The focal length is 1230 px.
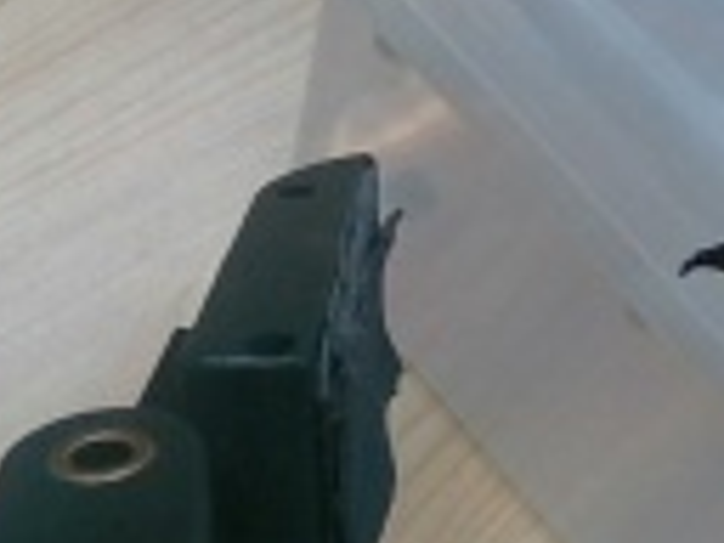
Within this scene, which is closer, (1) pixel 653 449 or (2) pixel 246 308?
(2) pixel 246 308

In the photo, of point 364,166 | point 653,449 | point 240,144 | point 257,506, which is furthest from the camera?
point 240,144

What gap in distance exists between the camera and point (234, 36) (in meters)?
0.30

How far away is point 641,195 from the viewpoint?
0.17 meters

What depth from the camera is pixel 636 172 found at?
167mm

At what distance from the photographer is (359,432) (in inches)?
3.59

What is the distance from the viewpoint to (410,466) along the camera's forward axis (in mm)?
258

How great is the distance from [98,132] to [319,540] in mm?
211

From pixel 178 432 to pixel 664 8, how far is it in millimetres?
106

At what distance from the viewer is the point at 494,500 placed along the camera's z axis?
258 mm

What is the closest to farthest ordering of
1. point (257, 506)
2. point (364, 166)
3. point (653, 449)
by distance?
point (257, 506) → point (364, 166) → point (653, 449)

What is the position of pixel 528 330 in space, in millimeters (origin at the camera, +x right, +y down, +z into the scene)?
(30, 11, 219)

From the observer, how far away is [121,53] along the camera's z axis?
11.45 inches

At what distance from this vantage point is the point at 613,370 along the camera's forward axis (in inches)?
7.97

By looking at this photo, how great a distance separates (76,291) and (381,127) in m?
0.08

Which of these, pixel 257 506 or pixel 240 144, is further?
pixel 240 144

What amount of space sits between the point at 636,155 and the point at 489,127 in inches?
1.02

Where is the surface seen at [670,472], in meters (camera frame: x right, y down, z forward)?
(0.053, 0.034, 0.206)

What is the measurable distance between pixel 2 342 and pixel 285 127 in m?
0.08

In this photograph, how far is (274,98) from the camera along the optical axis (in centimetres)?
29.2

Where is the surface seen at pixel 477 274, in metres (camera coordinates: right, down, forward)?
(0.021, 0.001, 0.221)
